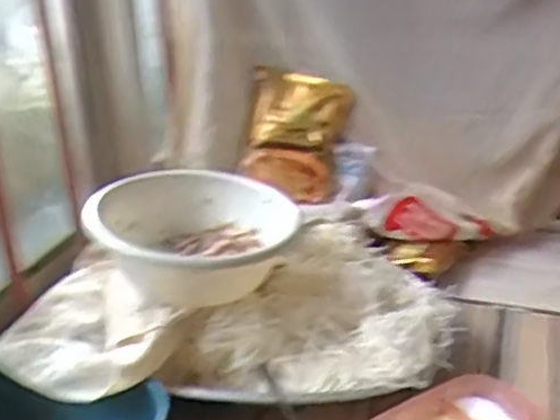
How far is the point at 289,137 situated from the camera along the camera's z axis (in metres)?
1.292

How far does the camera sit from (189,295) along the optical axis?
91.1 cm

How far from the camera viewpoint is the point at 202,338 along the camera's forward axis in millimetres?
838

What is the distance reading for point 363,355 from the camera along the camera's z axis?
2.700ft

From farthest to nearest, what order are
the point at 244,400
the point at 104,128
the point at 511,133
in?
the point at 104,128, the point at 511,133, the point at 244,400

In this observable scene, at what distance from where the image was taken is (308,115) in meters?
1.262

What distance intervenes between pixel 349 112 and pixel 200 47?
1.152 feet

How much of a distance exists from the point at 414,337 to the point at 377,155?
1.702ft

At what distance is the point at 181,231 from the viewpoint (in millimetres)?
1034

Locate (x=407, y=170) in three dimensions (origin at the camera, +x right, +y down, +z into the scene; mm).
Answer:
(225, -69, 1270)

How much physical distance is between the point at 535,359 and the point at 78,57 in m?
0.803

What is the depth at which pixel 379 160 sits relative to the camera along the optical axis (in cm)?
131.4

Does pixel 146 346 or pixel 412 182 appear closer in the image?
pixel 146 346

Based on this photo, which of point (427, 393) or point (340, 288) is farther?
point (340, 288)

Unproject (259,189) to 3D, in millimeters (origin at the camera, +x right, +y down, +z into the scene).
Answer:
(-28, -27, 978)

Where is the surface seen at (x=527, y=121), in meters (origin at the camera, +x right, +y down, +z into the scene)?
(0.354, -0.127, 1.030)

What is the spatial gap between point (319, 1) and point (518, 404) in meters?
0.746

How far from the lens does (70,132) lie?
107.8cm

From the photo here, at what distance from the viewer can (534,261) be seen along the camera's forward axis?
3.761 feet

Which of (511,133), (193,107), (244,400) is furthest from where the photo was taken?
(193,107)

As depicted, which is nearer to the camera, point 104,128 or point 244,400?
point 244,400

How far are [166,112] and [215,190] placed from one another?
1.449 feet

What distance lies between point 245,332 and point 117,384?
0.174m
